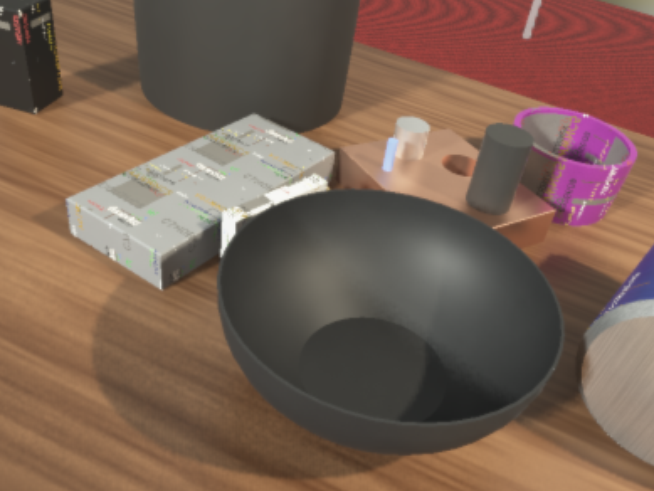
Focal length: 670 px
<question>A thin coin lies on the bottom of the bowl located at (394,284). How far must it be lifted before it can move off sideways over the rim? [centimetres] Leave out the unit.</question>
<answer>4.5</answer>
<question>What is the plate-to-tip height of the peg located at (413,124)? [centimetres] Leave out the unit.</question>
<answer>1.7</answer>
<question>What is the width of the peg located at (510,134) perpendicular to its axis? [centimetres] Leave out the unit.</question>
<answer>2.4</answer>
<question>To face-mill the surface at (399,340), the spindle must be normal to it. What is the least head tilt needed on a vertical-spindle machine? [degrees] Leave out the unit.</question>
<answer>0</answer>
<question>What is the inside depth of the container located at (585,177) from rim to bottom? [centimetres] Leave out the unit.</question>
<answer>3.4</answer>
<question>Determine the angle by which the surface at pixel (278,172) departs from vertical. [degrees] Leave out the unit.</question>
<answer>89</answer>
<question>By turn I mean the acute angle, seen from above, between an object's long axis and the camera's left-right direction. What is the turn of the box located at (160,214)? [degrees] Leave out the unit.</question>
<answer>55</answer>
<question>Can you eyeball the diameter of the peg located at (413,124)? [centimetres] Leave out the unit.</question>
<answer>1.8</answer>
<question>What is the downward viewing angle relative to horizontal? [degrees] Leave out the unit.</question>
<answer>37</answer>
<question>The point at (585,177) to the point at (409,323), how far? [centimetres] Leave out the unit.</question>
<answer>14.2</answer>
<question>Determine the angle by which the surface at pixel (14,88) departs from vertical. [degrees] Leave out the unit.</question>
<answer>0</answer>
